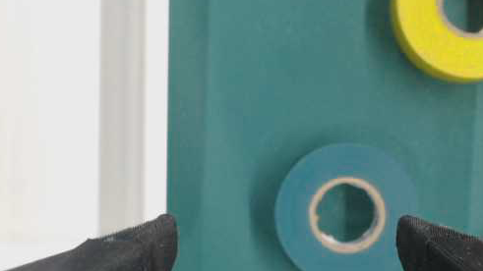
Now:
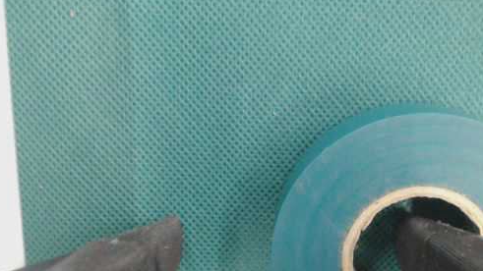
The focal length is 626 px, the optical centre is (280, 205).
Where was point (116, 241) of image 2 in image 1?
on the gripper
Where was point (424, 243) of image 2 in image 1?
on the gripper
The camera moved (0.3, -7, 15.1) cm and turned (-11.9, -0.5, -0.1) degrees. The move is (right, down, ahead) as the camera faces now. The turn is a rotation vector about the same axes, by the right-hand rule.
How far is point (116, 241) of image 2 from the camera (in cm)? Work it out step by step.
Match in image 1: it moves with the camera, so can't triangulate
Estimated depth ≈ 13.5 cm
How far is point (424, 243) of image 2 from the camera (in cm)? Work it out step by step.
Match in image 1: it moves with the camera, so can't triangulate
Estimated depth ≈ 14.1 cm
